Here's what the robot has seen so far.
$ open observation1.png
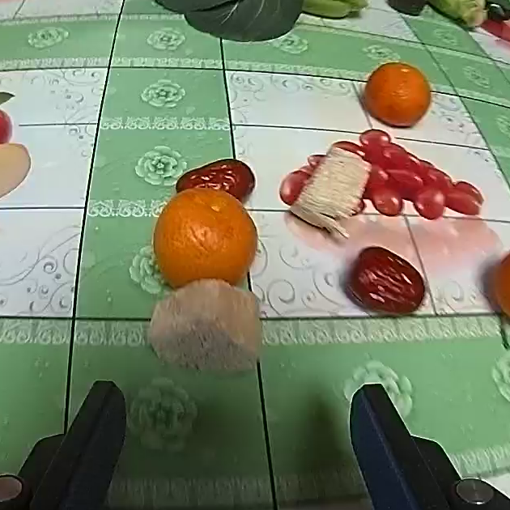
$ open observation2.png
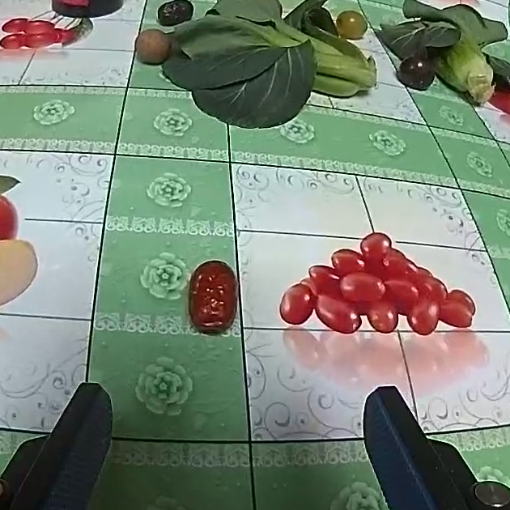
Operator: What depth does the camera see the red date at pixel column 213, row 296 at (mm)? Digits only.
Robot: 186
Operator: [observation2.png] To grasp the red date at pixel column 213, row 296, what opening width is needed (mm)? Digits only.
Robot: 19
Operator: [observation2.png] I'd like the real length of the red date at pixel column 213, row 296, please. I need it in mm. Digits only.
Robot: 28
